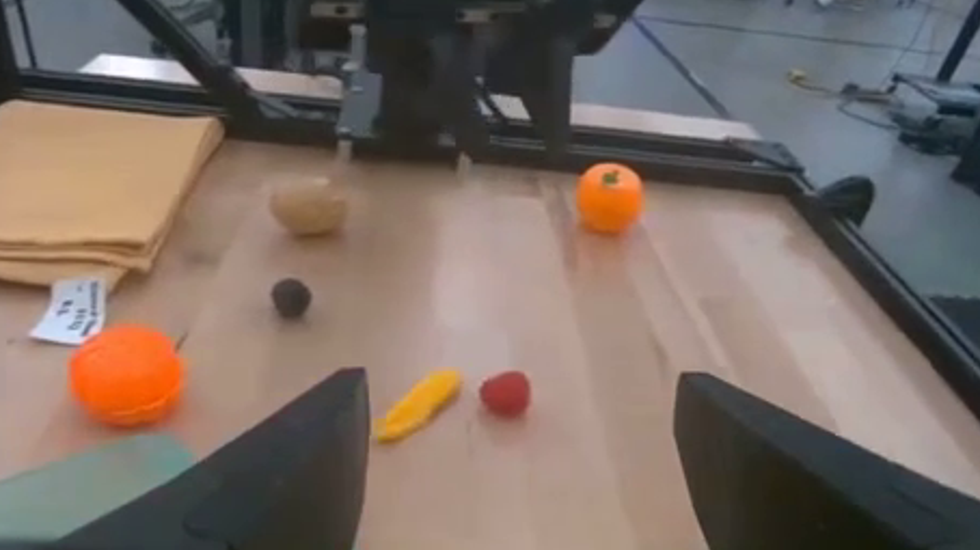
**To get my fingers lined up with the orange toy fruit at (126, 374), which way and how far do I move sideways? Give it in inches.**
6.5 inches left

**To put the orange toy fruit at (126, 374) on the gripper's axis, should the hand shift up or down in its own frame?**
down

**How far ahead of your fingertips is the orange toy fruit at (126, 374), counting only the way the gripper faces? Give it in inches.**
7.8 inches

